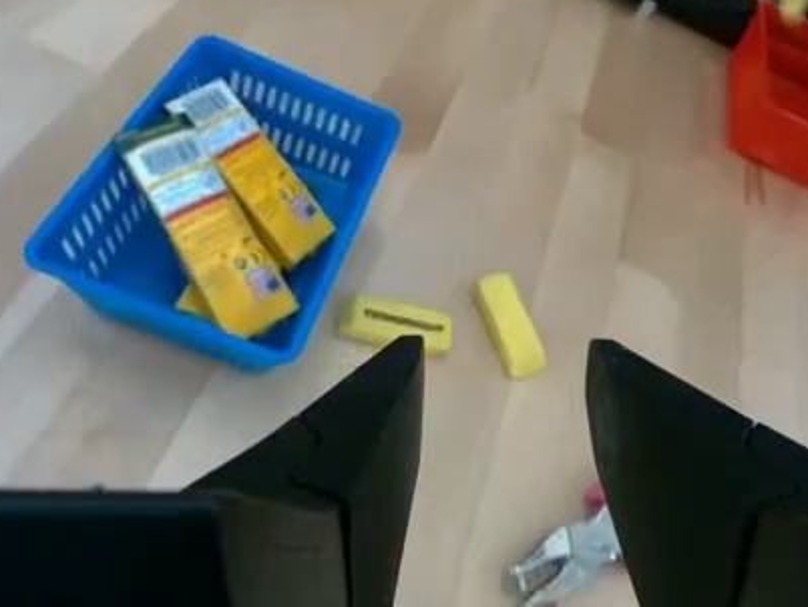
Prompt: If I poke the left side of the yellow eraser block located at x=509, y=324, as seen in the image, does it move closer to the yellow labelled pack located at x=232, y=272?
Response: no

Prompt: After swapping the positions of the yellow labelled pack located at x=232, y=272 and the yellow eraser block located at x=509, y=324 in an editor, which side of the yellow labelled pack located at x=232, y=272 is the yellow eraser block located at x=509, y=324 on, left or right?
Response: left

